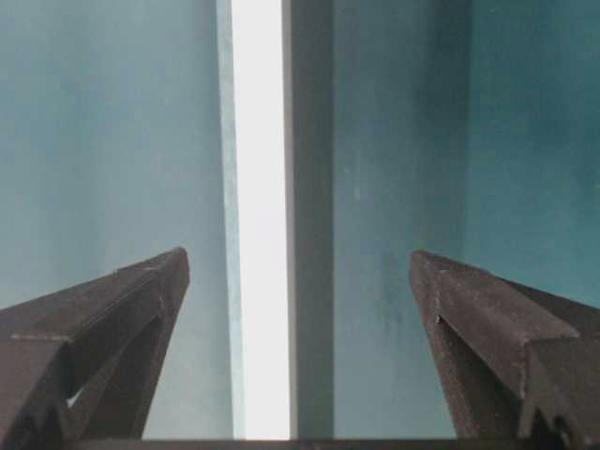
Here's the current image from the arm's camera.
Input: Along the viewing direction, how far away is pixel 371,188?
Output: Maybe 23.0 centimetres.
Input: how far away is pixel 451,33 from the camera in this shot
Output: About 21.7 centimetres from the camera.
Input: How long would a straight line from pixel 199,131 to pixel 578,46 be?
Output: That's roughly 14.0 centimetres.
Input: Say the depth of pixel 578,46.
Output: The camera is 21.5 centimetres from pixel 578,46.
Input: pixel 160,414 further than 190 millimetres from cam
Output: yep
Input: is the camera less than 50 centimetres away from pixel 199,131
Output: yep
